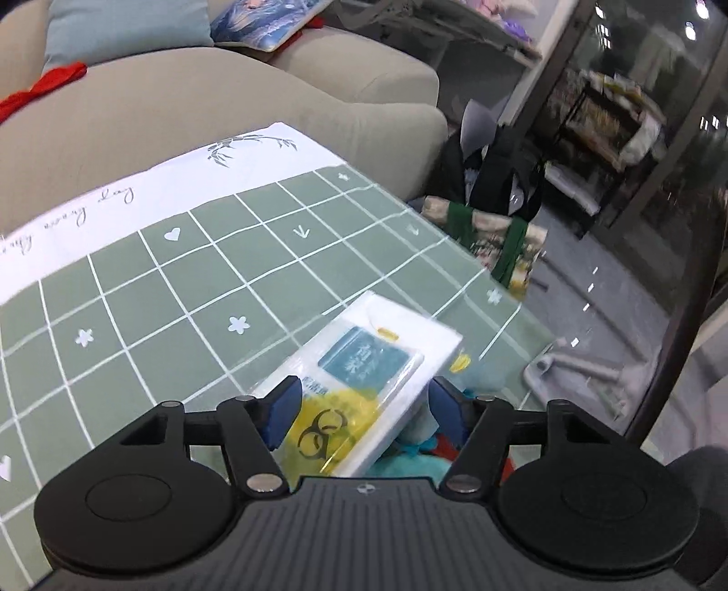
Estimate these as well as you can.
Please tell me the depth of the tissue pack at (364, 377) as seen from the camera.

roughly 14.9 cm

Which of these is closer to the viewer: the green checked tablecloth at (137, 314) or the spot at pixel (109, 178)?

the green checked tablecloth at (137, 314)

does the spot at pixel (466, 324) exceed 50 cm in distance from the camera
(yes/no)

no

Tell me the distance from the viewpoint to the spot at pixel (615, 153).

roughly 113.5 cm

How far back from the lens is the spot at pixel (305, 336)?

roughly 20.3 cm

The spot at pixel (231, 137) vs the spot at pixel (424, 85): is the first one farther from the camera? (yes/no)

no

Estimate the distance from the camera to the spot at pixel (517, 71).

roughly 130.8 cm

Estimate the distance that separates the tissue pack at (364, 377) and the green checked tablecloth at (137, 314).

roughly 14.3 cm

